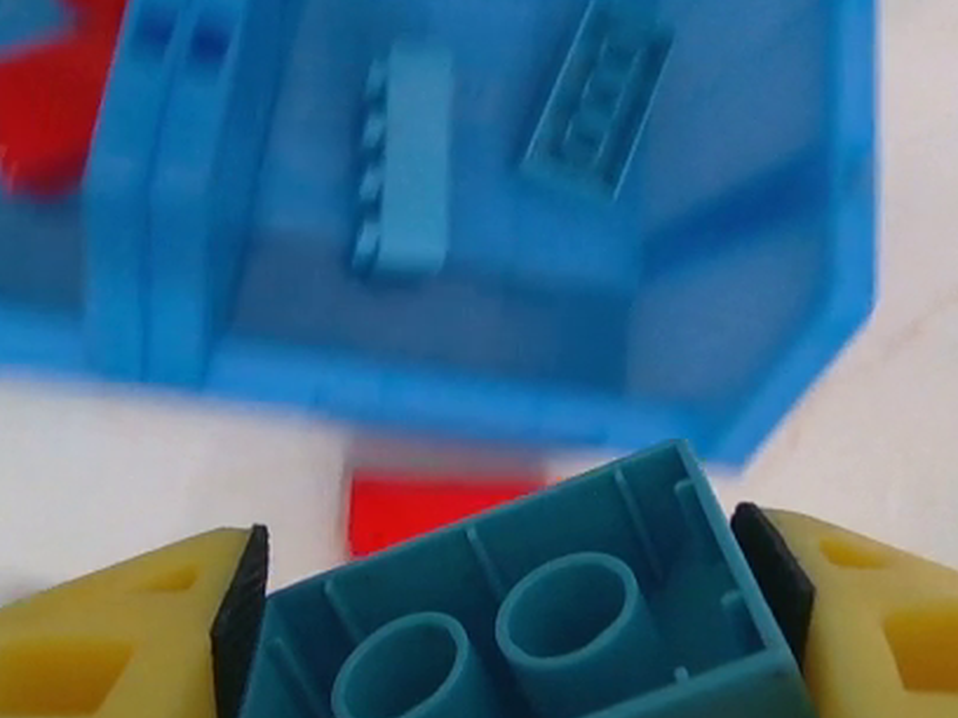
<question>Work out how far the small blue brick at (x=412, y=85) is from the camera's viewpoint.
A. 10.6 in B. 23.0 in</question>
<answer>A. 10.6 in</answer>
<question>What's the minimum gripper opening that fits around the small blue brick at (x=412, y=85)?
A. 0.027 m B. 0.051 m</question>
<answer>A. 0.027 m</answer>
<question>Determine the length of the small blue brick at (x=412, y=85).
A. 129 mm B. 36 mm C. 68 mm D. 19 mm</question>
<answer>C. 68 mm</answer>
